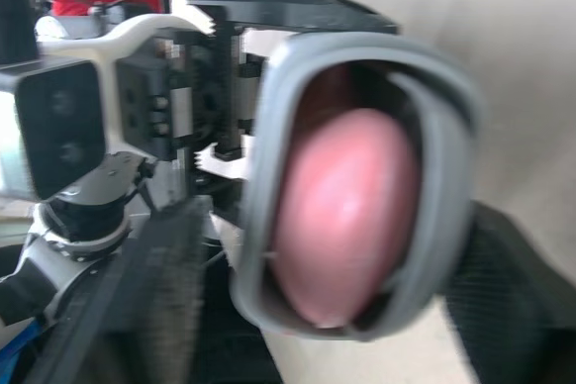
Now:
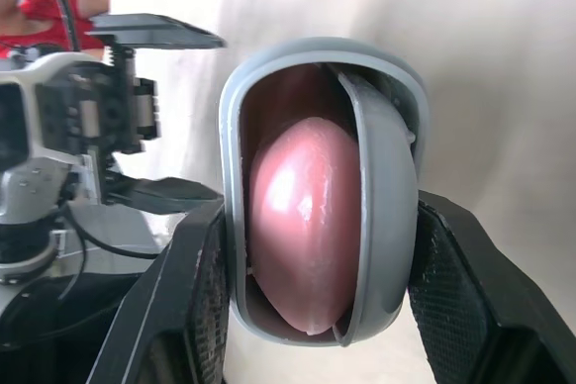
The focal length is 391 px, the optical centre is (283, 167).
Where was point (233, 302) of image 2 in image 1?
on the gripper
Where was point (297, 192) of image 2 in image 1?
moved
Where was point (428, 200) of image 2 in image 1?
on the gripper
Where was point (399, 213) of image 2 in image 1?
moved
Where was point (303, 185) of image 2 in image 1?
moved
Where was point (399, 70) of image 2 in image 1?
moved
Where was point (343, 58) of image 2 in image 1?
moved
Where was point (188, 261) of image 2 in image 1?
on the gripper
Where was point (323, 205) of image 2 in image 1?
moved
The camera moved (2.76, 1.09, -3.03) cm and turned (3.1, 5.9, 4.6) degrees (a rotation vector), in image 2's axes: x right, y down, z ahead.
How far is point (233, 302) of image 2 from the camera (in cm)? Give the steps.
Same point in image 1: it moves with the camera, so can't triangulate
Estimated depth ~ 8.5 cm
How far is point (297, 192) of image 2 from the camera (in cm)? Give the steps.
Same point in image 1: it moved, so can't triangulate
Estimated depth ~ 6.8 cm
